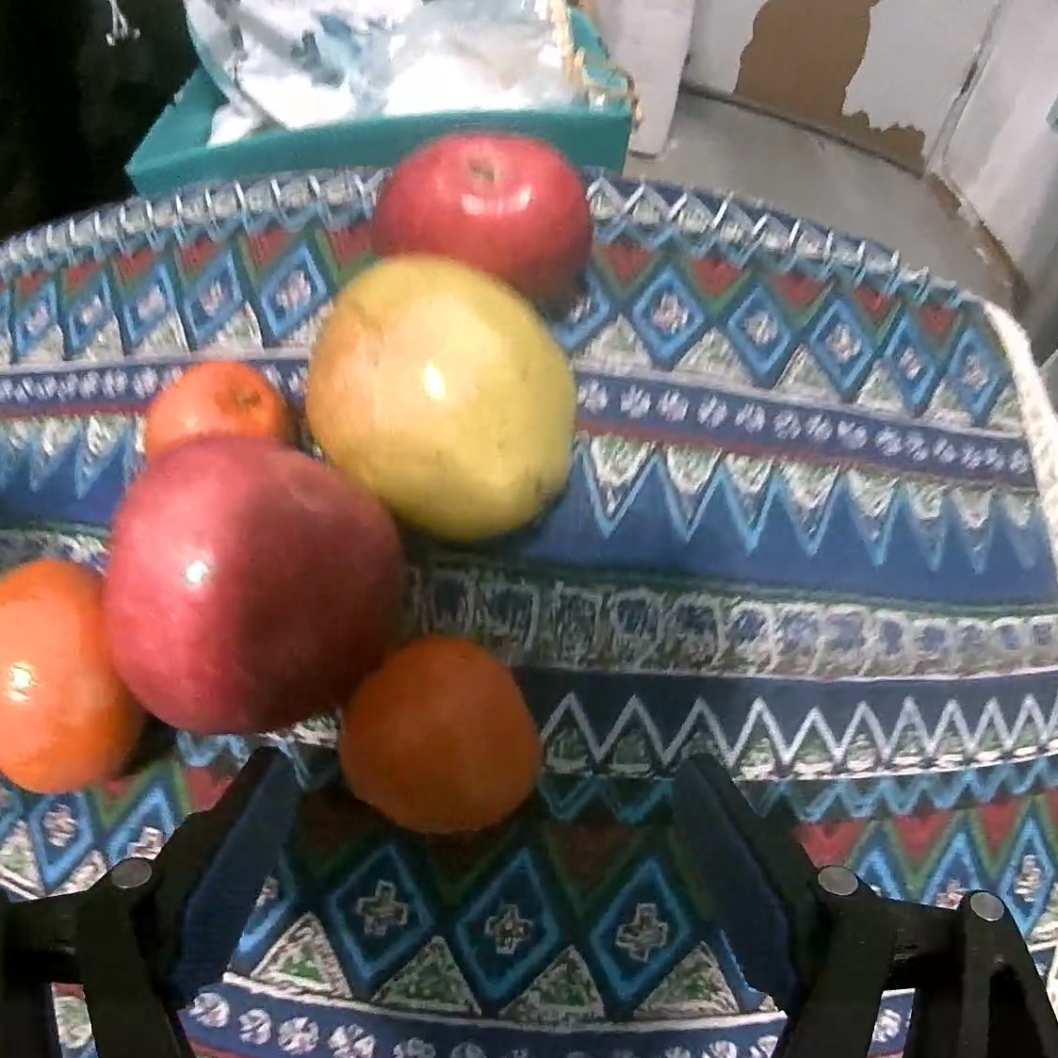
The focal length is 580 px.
- Down or up in the picture: which way must the smaller orange @ [438, 745] go to end up at the yellow fruit @ [444, 397]?
= up
- The smaller orange @ [438, 745] wider than 6.4 cm?
= No.
- The spot occupied by the smaller orange @ [438, 745] is where the red fruit @ [501, 204] needs to end up; what move in the camera's left/right, up/down and forward/back directions gets it there? Report lengths in centimetres.
= 1.5 left, 14.4 down, 2.3 back
